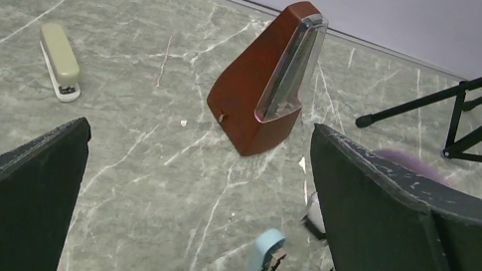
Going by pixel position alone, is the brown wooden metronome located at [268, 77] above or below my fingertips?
above
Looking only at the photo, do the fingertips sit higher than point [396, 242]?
yes
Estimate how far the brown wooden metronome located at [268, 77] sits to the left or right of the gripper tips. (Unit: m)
0.066 metres right
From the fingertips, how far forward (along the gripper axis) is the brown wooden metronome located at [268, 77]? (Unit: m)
0.215 metres
